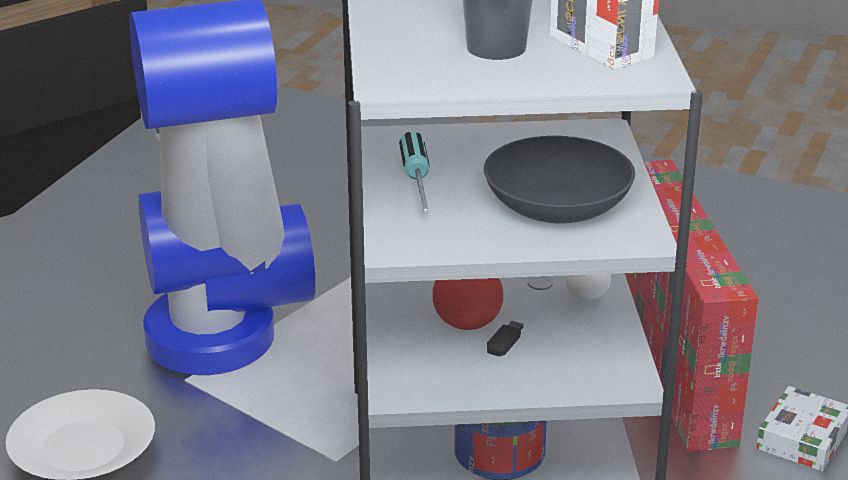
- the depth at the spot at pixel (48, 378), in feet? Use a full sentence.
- Seen from the camera, the spot at pixel (48, 378) lies at a depth of 5.4 ft.
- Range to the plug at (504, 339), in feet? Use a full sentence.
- From the viewpoint of this photo, the plug at (504, 339) is 4.6 ft away.
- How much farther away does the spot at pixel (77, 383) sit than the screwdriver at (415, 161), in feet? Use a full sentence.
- Along the optical axis, the spot at pixel (77, 383) is offset behind the screwdriver at (415, 161) by 0.9 ft.
